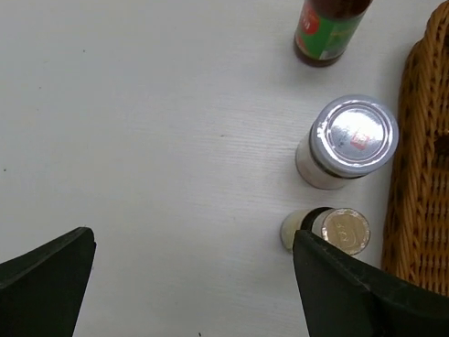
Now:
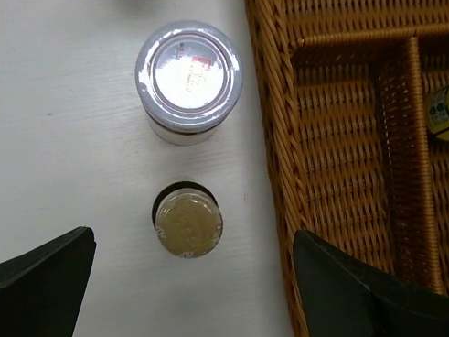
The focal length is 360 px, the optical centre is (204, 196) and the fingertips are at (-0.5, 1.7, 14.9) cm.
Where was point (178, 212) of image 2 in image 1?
[340, 220]
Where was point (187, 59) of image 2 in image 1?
[358, 122]
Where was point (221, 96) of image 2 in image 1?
[375, 155]
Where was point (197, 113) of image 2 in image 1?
[352, 161]
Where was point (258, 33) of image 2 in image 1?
[407, 117]
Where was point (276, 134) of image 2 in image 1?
[406, 198]
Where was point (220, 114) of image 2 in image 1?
[370, 168]
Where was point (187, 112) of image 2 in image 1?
[345, 159]
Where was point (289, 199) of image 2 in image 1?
[404, 252]
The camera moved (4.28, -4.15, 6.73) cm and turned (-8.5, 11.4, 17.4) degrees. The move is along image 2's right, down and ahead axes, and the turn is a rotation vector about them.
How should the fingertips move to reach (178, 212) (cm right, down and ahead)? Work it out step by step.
Same point in image 1: (340, 220)
Lens distortion: small
With the camera's turn undone = (340, 220) rotated by (8.5, -11.4, -17.4) degrees = (258, 138)
Parallax in x = 258 − 178 = 80 px
Pixels from centre = 258 − 204 = 54 px
Depth = (focal length × move right − pixels from centre × move ahead) ÷ parallax = (360 × 4.28 − 54 × 6.73) ÷ 80 = (1540.8 − 363.42) ÷ 80 = 1177.38 ÷ 80 = 14.7 cm
Right of the camera = (x − centre x) × depth ÷ focal length = (178 − 204) × 14.7 ÷ 360 = -1.1 cm
Down from the camera = (y − centre y) × depth ÷ focal length = (212 − 196) × 14.7 ÷ 360 = 0.7 cm
Offset = (right, down, depth) − fingertips = (-1.1, 0.7, 14.7) − (-0.5, 1.7, 14.9) = (-0.6, -1.0, -0.2) cm
Would the fingertips close on that exact spot? maybe
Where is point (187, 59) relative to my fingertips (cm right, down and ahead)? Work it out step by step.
Same point in image 1: (358, 122)
Lens distortion: small
With the camera's turn undone = (358, 122) rotated by (8.5, -11.4, -17.4) degrees = (249, 38)
Parallax in x = 249 − 187 = 62 px
Pixels from centre = 249 − 204 = 45 px
Depth = (focal length × move right − pixels from centre × move ahead) ÷ parallax = (360 × 4.28 − 45 × 6.73) ÷ 62 = (1540.8 − 302.85) ÷ 62 = 1237.95 ÷ 62 = 20.0 cm
Right of the camera = (x − centre x) × depth ÷ focal length = (187 − 204) × 20.0 ÷ 360 = -0.9 cm
Down from the camera = (y − centre y) × depth ÷ focal length = (59 − 196) × 20.0 ÷ 360 = -7.6 cm
Offset = (right, down, depth) − fingertips = (-0.9, -7.6, 20.0) − (-0.5, 1.7, 14.9) = (-0.4, -9.3, 5.1) cm
Would the fingertips close on that exact spot? no
